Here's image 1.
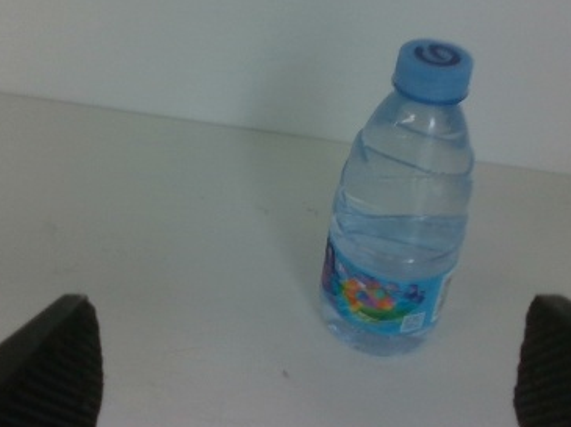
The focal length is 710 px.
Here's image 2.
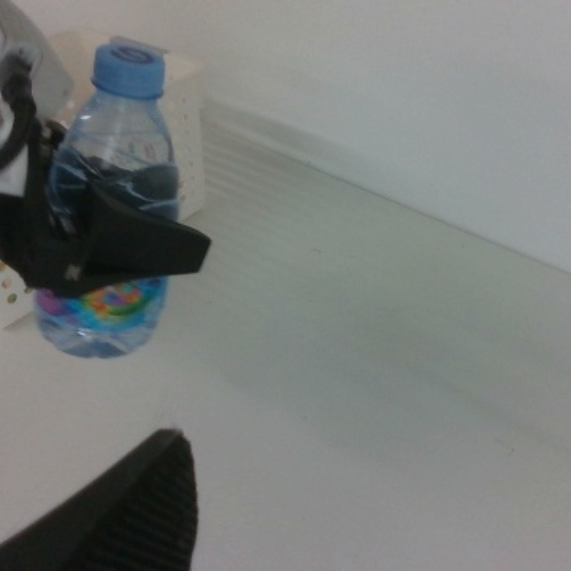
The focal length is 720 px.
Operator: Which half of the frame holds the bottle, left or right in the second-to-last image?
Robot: Right
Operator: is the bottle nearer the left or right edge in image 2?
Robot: Left
